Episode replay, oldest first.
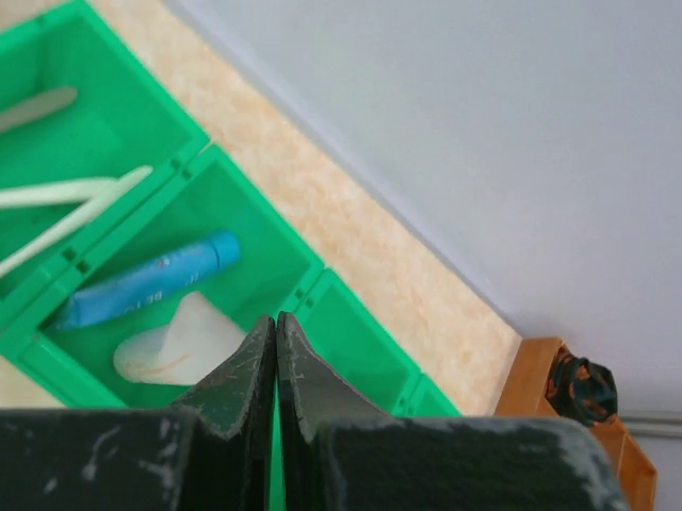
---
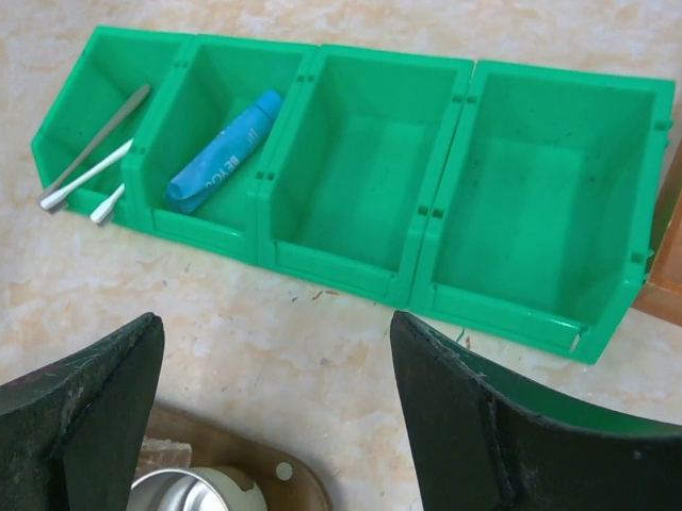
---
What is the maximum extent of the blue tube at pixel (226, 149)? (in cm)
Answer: That's around 14.4 cm.
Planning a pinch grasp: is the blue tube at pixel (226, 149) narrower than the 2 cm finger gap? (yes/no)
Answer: No
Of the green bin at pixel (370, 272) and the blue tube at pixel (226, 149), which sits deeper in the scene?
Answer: The blue tube, it's more distant.
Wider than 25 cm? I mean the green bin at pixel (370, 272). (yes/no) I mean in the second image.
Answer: No
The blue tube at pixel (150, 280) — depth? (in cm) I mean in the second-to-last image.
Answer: I'd say 31.8 cm.
